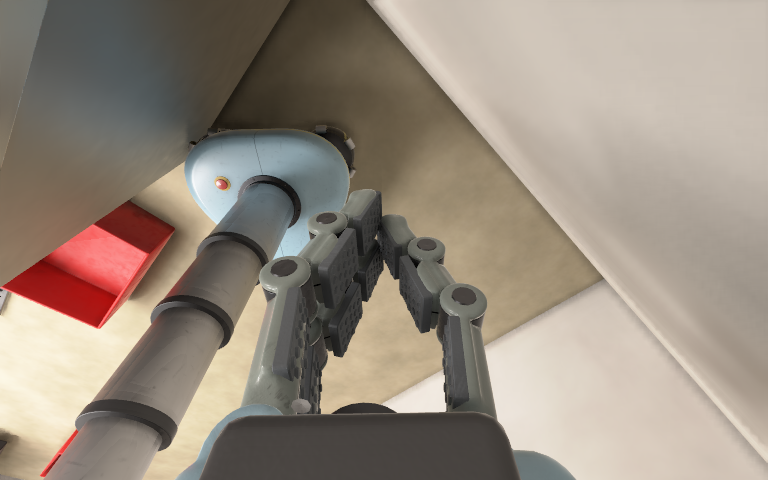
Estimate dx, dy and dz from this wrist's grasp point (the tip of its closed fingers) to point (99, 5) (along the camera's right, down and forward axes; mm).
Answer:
(-309, -256, 196)

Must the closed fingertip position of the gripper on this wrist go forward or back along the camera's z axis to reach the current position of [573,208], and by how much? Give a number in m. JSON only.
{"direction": "forward", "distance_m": 0.025}

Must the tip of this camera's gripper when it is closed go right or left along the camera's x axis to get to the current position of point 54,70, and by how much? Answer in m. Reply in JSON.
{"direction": "left", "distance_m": 0.365}

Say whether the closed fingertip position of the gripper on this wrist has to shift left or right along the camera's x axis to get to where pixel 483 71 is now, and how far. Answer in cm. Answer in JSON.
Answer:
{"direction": "right", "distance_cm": 3.1}

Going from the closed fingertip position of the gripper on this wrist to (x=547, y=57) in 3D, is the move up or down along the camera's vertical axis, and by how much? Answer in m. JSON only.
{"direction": "up", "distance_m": 0.024}

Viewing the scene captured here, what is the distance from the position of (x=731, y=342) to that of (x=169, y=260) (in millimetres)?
1752

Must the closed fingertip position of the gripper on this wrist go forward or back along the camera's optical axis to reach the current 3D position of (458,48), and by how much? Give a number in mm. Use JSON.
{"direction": "back", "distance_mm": 46}

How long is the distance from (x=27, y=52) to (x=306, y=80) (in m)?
0.879

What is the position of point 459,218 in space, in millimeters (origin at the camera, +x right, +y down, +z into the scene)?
(321, -92, 1332)

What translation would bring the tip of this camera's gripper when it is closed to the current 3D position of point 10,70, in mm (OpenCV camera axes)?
(-283, -129, 93)

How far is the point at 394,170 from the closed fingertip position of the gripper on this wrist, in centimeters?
109.8

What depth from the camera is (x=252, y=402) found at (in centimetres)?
6.5

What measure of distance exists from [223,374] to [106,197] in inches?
63.01

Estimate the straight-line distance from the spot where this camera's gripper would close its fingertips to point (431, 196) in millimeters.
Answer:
1158

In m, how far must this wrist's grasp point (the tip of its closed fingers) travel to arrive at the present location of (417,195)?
1.147

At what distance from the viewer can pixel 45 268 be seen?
1429mm

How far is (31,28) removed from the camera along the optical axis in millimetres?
231

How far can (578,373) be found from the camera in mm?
1369

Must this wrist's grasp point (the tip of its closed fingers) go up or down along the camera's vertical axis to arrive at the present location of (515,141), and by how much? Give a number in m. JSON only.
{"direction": "up", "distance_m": 0.053}

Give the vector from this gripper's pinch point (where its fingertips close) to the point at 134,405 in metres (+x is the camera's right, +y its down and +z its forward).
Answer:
(-0.329, 0.220, 0.269)
